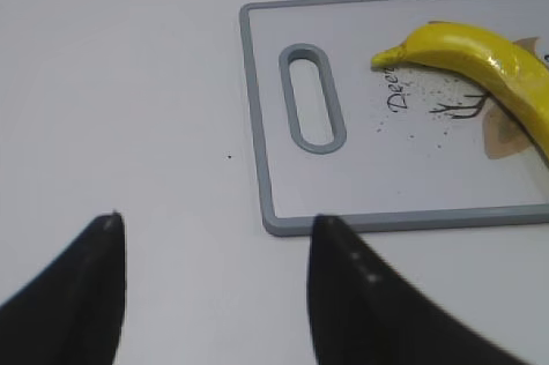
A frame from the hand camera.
Question: Horizontal alignment with the board at (264, 147) requires moving which way, left or right?
Options: right | left
Answer: right

Question: How far does the hand have to reach forward to get level with the board at (264, 147)?
Options: 27.4 centimeters | 17.1 centimeters
Answer: 27.4 centimeters

